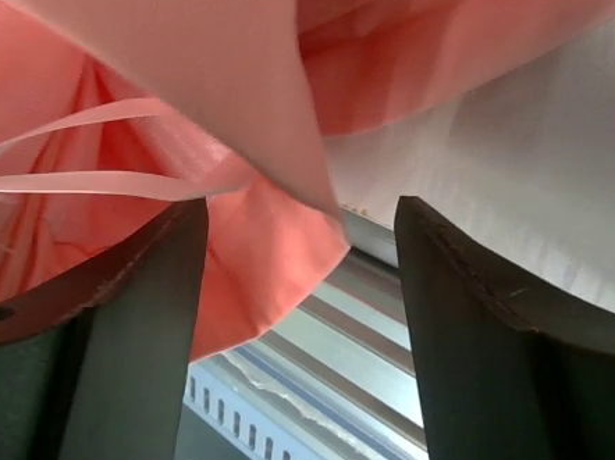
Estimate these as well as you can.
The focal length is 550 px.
**Question:** I'd like the distance from the camera to point <163, 348>. Give it in inches. Digits only.
**Answer:** 4.3

**Question:** whats closer to the camera point <302, 178> or point <301, 420>
**Answer:** point <302, 178>

**Question:** Measure point <301, 420> to point <110, 45>, straight line. Give it in inches. Digits only.
**Answer:** 7.5

**Question:** depth of point <310, 452>
Give it in inches. Digits only.
**Answer:** 9.3

